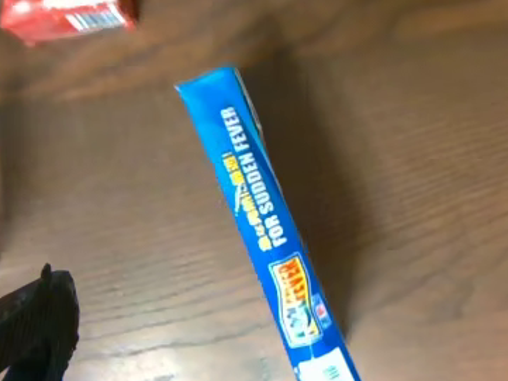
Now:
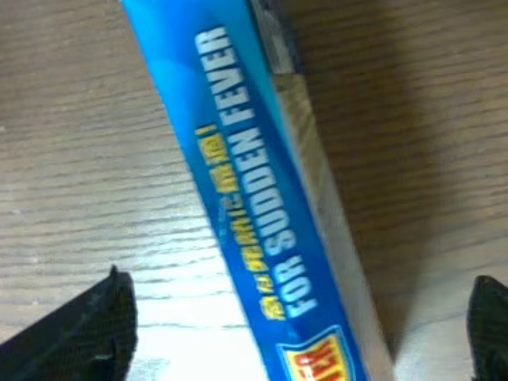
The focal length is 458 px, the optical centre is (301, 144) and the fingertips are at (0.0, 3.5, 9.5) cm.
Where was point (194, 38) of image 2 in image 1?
[220, 111]
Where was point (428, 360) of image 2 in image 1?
[367, 342]
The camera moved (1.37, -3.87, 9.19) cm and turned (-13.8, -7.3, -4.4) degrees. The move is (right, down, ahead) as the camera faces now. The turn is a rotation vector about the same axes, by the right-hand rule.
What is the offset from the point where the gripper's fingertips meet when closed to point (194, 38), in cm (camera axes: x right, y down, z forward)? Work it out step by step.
In image 1: (220, 111)
Lens distortion: small
Corrected for the turn = (220, 111) rotated by (13.8, 7.3, 4.4) degrees = (284, -7)
Shift in x = 284 - 194 = 90 px
Pixels from centre = 284 - 301 = -17 px
Depth = (focal length · move right - pixels from centre · move ahead) / shift = (458 · 1.37 - (-17) · 9.19) / 90 = (627.46 - (-156.23)) / 90 = 783.69 / 90 = 8.7 cm
Right of the camera = (x - centre x) · depth / focal length = (194 - 301) · 8.7 / 458 = -2.0 cm
Down from the camera = (y - centre y) · depth / focal length = (38 - 144) · 8.7 / 458 = -2.0 cm
Offset = (right, down, depth) - fingertips = (-2.0, -2.0, 8.7) - (0.0, 3.5, 9.5) = (-2.0, -5.5, -0.8) cm
Would closing now pinch that exact spot? no
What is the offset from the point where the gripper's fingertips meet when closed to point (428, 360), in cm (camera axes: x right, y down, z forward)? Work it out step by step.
In image 1: (367, 342)
Lens distortion: small
Corrected for the turn = (367, 342) rotated by (13.8, 7.3, 4.4) degrees = (410, 231)
Shift in y = 231 - 360 = -129 px
Pixels from centre = 231 - 144 = 87 px
Depth = (focal length · move down - pixels from centre · move ahead) / shift = (458 · (-3.87) - 87 · 9.19) / (-129) = (-1772.46 - 799.53) / (-129) = -2571.99 / (-129) = 19.9 cm
Right of the camera = (x - centre x) · depth / focal length = (428 - 301) · 19.9 / 458 = 5.5 cm
Down from the camera = (y - centre y) · depth / focal length = (360 - 144) · 19.9 / 458 = 9.4 cm
Offset = (right, down, depth) - fingertips = (5.5, 9.4, 19.9) - (0.0, 3.5, 9.5) = (5.5, 5.9, 10.4) cm
Would closing now pinch that exact spot? no
